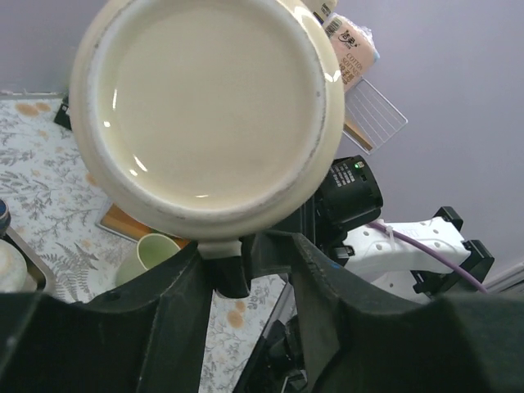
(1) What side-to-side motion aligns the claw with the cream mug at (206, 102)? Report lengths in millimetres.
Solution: left 13 millimetres
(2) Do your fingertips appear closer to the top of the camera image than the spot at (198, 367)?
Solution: yes
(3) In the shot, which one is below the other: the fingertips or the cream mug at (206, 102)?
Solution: the fingertips
